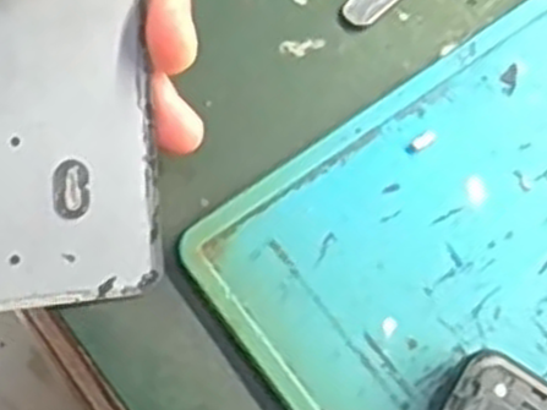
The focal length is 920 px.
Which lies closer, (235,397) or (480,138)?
(235,397)

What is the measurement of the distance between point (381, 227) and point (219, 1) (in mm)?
74

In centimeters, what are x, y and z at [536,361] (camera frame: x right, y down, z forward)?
(6.0, 3.6, 23.5)

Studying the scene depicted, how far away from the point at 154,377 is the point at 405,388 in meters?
0.06

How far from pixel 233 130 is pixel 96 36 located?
4.9 cm

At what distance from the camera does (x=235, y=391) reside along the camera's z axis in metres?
0.22

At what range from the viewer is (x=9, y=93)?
19.9 centimetres

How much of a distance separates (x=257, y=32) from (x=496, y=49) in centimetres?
6.3

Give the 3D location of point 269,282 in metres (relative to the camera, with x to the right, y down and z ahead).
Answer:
(-0.002, 0.018, 0.227)

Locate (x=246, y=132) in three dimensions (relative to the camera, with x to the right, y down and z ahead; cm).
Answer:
(-0.8, -1.9, 24.1)

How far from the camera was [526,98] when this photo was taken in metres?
0.26

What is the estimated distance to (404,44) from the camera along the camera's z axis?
10.14 inches

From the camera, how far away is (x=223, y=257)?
22.7 cm

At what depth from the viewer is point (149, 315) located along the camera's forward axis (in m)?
0.22

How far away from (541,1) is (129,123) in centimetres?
12.1

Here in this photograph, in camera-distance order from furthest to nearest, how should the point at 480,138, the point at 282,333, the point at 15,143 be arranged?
the point at 480,138
the point at 282,333
the point at 15,143

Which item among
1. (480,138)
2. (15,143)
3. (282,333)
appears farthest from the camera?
(480,138)

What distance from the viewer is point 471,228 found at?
0.24 meters

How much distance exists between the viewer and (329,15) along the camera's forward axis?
0.841 feet

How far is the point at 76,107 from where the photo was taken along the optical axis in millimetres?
209

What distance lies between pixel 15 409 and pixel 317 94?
0.79 m
